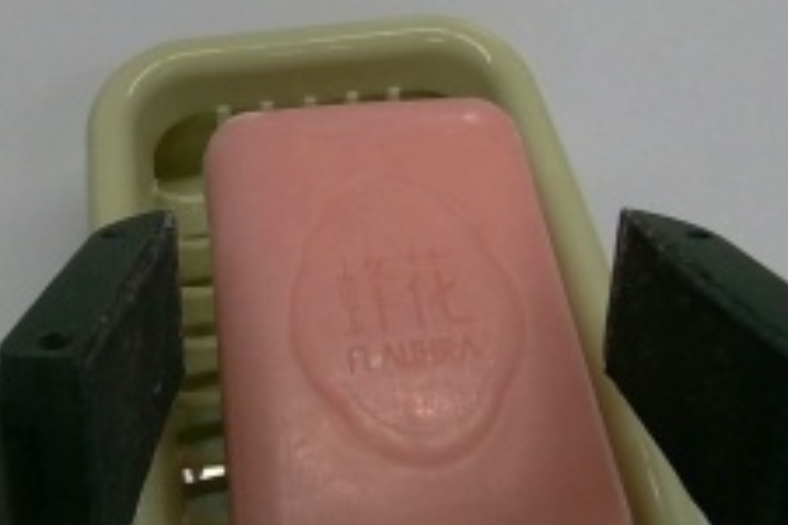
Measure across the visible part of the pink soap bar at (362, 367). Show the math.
Real size ≈ 4.3 cm
Edge pixels: (222, 380), (581, 347)
Size in pixels = √((581 − 222)² + (380 − 347)²) = 361 px
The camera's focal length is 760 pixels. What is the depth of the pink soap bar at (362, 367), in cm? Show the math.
Distance = focal length × real size / size in pixels = 760 × 4.3 / 361 = 9.1 cm
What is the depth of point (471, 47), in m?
0.15
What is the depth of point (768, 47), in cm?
19.1
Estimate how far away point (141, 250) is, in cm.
8.6
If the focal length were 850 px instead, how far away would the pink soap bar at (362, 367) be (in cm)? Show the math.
Distance = focal length × real size / size in pixels = 850 × 4.3 / 361 = 10.1 cm
